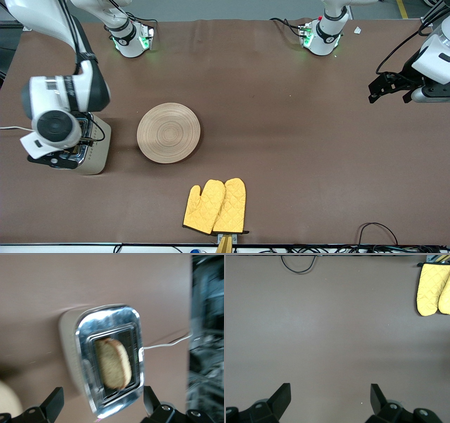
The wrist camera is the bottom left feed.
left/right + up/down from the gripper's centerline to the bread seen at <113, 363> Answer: 14 mm to the right, 3 mm up.
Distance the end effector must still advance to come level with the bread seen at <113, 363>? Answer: 95 mm.
